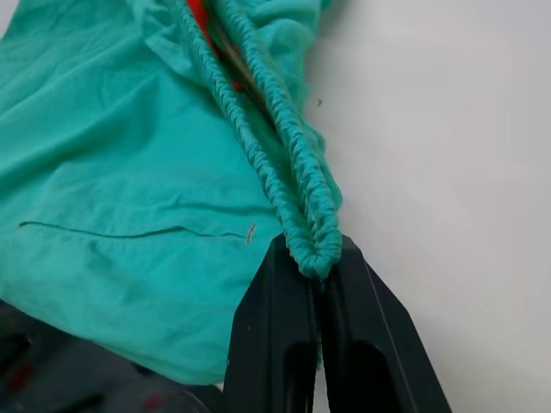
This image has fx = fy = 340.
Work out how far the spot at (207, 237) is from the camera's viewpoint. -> ~11.9 cm
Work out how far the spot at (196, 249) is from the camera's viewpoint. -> ~11.8 cm
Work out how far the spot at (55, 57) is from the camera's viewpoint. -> ~18.6 cm
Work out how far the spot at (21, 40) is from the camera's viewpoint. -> ~19.7 cm
